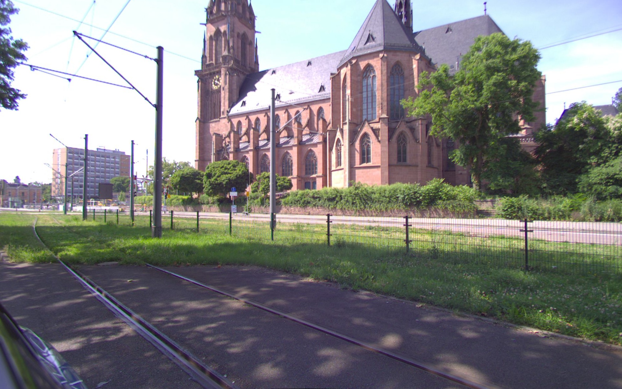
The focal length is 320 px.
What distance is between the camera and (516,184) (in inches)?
1217

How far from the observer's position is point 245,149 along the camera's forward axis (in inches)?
2593

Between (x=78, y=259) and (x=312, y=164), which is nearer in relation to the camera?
(x=78, y=259)

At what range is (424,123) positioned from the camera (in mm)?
40379

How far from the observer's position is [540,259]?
8.04 meters

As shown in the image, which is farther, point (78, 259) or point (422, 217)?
point (422, 217)

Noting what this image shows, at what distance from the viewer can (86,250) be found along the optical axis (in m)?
9.74

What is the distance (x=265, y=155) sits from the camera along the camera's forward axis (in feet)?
204

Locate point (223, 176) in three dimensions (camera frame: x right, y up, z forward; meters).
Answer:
(-12.34, 2.42, 48.27)

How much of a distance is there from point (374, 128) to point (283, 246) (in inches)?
1322

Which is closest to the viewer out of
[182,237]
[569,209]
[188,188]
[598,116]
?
[182,237]

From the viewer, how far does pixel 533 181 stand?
30885 mm

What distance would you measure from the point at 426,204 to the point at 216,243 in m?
23.5

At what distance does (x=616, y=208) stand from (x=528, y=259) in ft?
78.4

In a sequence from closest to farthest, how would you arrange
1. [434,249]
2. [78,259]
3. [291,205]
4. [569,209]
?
[78,259], [434,249], [569,209], [291,205]

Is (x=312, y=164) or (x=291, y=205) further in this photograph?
(x=312, y=164)

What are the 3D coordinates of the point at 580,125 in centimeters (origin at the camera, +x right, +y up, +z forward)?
(2224, 534, 2619)

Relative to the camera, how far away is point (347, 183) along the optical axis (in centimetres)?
4183

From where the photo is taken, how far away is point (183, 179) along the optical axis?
55.3m

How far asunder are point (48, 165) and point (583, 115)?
60896 millimetres

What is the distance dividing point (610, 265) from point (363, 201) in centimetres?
2742

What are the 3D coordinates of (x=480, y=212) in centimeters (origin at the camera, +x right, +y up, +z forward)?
(1558, -164, 2891)

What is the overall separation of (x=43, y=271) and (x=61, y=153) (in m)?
24.7
